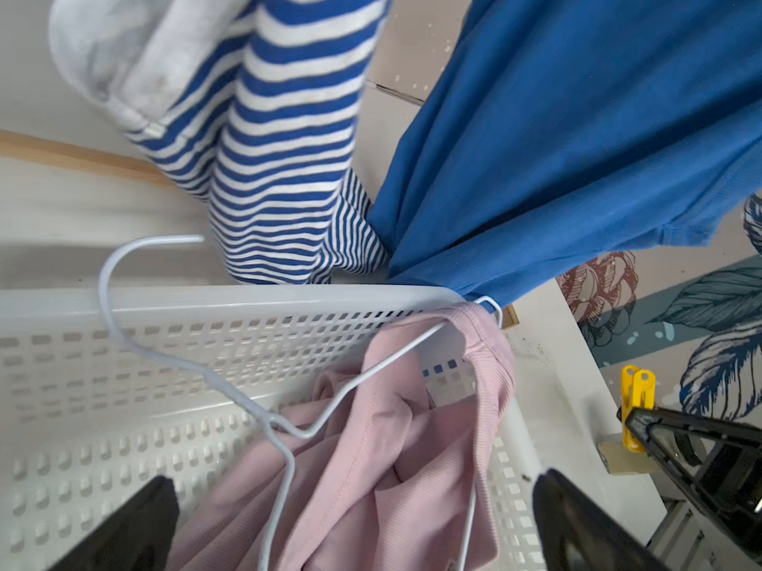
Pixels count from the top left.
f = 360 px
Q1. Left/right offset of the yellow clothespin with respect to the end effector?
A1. Right: 216 mm.

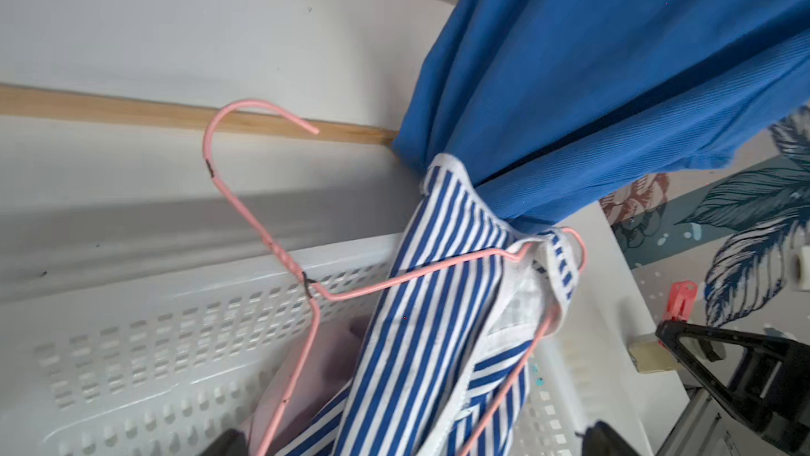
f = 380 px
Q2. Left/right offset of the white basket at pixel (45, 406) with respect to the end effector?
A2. Left: 175 mm.

